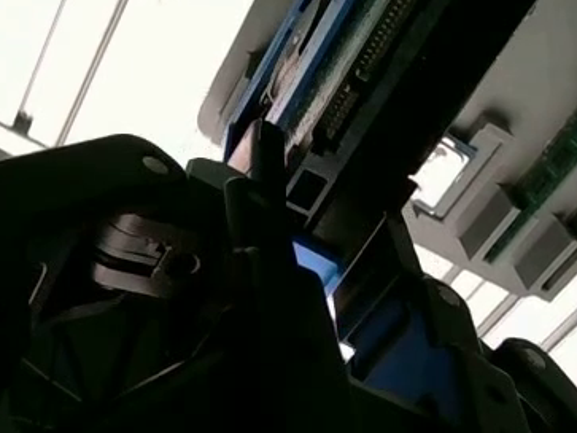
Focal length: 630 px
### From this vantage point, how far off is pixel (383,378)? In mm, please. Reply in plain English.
Approximately 117 millimetres.

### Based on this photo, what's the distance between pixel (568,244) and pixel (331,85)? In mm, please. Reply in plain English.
Straight line: 218 millimetres.

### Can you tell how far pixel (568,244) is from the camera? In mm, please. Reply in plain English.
Roughly 308 millimetres from the viewpoint.

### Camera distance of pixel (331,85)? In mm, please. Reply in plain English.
Around 135 millimetres.

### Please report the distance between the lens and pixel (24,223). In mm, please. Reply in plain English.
84 millimetres from the camera.

